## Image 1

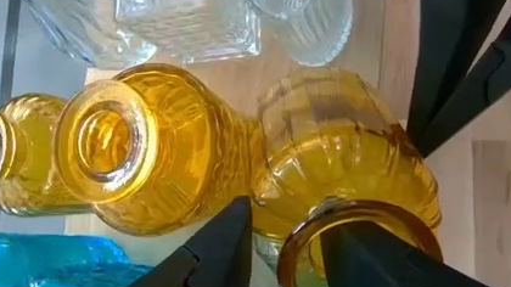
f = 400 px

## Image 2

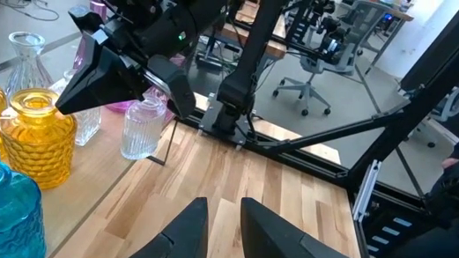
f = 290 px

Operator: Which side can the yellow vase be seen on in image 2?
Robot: left
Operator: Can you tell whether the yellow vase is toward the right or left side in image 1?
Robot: left
